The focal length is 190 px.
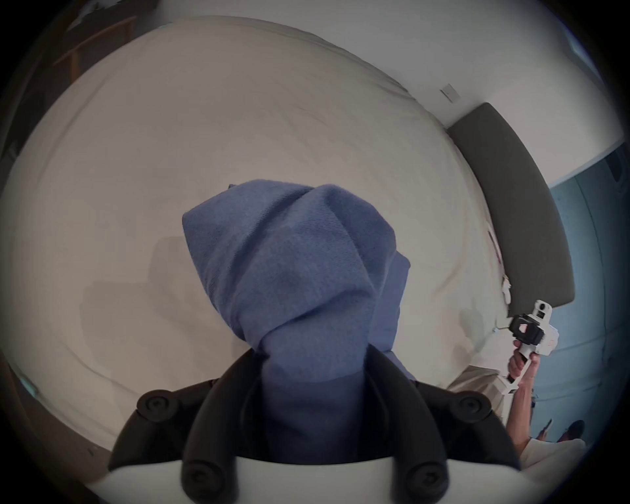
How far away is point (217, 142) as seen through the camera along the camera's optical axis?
173 millimetres

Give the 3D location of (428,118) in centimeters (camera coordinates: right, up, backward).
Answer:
(67.6, 80.8, -79.2)

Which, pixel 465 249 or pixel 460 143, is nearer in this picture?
pixel 465 249

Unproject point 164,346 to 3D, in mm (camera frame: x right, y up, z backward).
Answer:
(-124, -78, -108)

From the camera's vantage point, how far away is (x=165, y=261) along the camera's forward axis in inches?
4.97

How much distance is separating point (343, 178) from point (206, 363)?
267 millimetres

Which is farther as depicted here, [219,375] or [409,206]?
[409,206]

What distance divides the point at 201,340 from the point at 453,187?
771 mm

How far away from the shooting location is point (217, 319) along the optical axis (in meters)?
0.14

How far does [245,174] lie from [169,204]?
0.09 meters

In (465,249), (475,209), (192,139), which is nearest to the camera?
(192,139)

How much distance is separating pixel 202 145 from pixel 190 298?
16.5 cm

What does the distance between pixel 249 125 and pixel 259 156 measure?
2.27 inches

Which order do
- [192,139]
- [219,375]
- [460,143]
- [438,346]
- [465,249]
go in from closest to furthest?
[219,375] < [192,139] < [438,346] < [465,249] < [460,143]

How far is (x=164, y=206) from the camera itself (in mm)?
134

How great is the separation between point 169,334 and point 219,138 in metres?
0.21

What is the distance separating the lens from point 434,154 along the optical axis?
1.739 ft

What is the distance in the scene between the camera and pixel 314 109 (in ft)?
0.89

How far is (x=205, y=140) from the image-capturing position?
167 millimetres

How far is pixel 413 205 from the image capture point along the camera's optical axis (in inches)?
12.61

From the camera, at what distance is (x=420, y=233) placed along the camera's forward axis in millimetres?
303

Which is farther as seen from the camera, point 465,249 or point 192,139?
point 465,249

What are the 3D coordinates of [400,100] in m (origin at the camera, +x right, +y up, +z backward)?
(0.390, 0.703, -0.610)
